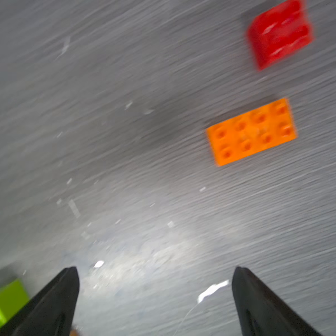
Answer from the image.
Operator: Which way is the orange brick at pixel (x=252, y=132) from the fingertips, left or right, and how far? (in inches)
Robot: right: 2.8 inches
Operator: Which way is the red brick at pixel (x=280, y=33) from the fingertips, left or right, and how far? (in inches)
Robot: right: 3.2 inches
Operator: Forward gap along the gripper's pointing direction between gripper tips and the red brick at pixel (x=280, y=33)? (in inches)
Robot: ~3.8 inches
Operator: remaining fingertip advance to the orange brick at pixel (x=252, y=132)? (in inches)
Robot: ~3.2 inches
